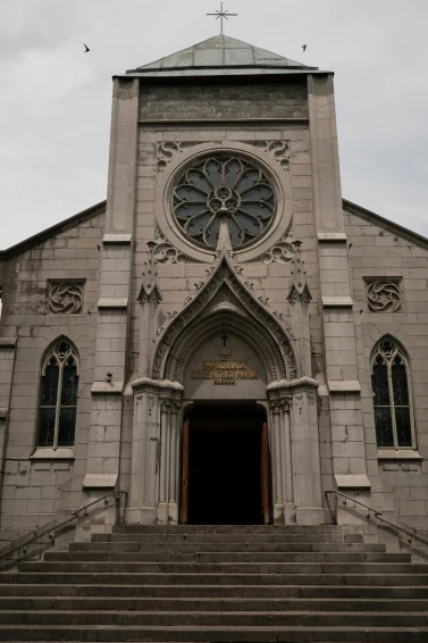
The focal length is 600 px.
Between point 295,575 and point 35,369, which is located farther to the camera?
point 35,369

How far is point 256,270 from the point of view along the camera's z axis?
17494 mm

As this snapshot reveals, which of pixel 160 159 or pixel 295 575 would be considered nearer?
pixel 295 575

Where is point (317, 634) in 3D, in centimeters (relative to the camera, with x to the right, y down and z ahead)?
(157, 476, 906)

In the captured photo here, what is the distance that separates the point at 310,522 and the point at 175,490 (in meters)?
3.54

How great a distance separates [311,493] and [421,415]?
14.1 ft

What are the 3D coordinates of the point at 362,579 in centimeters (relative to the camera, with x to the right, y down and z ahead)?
(273, 473, 1094)

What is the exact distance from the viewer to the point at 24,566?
38.1 feet

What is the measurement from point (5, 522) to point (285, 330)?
29.6 feet

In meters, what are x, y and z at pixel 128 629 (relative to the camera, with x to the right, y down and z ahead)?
(-1.31, 4.74, 9.16)

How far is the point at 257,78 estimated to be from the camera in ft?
64.1

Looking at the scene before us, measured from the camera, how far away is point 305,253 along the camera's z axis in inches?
695

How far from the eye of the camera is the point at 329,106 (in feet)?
62.5

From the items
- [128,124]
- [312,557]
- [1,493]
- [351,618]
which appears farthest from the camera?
[128,124]

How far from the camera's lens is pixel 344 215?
62.4 feet

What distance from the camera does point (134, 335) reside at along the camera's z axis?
16650 millimetres

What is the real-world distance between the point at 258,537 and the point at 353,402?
4.56 m

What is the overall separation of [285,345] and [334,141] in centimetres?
683

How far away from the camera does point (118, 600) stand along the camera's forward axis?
10.0 metres

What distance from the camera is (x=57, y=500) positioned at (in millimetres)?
16028

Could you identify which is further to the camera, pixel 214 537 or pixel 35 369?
pixel 35 369

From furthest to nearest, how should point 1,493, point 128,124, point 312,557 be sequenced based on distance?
point 128,124, point 1,493, point 312,557

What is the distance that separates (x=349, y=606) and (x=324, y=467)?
17.9 feet
